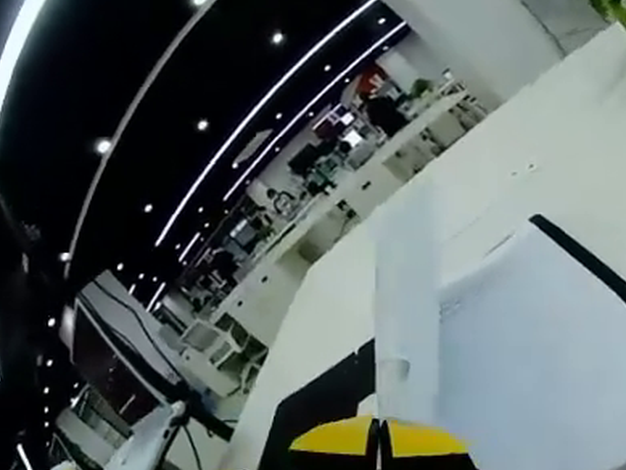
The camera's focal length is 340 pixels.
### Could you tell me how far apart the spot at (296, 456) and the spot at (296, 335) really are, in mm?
690 millimeters.

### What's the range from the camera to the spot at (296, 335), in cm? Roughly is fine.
74 centimeters.

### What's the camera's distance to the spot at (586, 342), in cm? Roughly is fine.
16 centimeters.

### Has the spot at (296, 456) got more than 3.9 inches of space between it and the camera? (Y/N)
N.

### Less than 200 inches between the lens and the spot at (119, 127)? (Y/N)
Y.

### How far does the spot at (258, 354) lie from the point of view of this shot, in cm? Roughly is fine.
329 centimeters.

